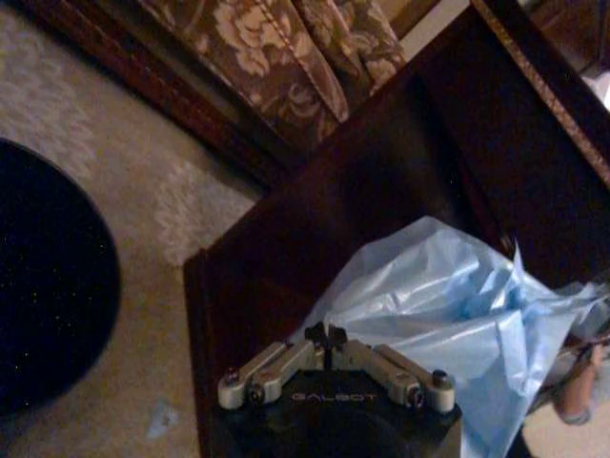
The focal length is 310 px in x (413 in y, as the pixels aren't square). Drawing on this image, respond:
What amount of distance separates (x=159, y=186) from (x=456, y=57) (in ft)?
2.42

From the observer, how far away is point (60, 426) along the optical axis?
46.5 centimetres

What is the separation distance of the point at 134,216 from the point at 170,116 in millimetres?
325

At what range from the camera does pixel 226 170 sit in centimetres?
113.8

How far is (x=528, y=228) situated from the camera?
0.46 meters

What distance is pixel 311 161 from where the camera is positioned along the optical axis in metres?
0.69

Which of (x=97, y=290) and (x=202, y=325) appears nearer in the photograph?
(x=97, y=290)

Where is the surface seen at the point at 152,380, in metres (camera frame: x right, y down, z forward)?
(-0.309, 0.218, 0.610)

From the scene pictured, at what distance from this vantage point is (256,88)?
33.23 inches

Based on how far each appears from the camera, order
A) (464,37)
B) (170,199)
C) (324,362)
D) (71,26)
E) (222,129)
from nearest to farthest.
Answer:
(324,362), (464,37), (71,26), (170,199), (222,129)

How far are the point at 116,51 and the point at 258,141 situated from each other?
44.8 cm

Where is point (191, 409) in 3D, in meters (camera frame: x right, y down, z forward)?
(-0.250, 0.282, 0.657)

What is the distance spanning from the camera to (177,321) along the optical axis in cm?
71.8

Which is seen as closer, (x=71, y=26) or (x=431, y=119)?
(x=431, y=119)

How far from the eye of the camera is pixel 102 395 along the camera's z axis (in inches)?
20.74

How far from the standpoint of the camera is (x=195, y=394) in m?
0.68

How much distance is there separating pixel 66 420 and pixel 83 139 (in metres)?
0.45
